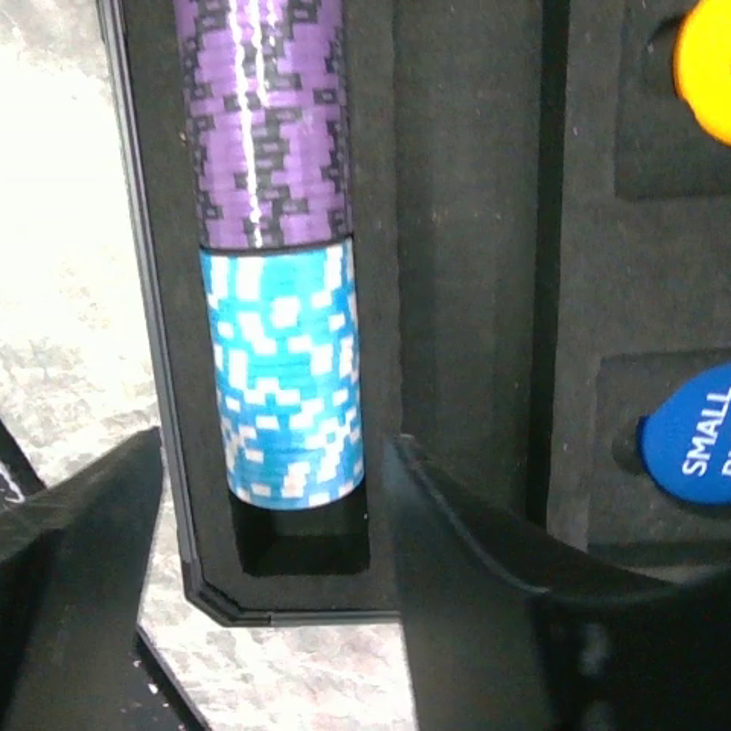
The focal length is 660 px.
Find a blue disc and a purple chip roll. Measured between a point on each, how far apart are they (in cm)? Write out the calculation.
Blue disc: at (727, 433), depth ≈ 19.7 cm
Purple chip roll: at (264, 87), depth ≈ 14.3 cm
Offset in the image plane ≈ 15.9 cm
Depth offset = 19.7 - 14.3 = 5.4 cm
Straight-line distance = √(offset in the image plane² + depth offset²) = √(15.9² + 5.4²) = 16.8 cm
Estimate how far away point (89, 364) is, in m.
0.24
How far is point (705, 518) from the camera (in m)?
0.20
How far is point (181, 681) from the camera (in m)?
0.28
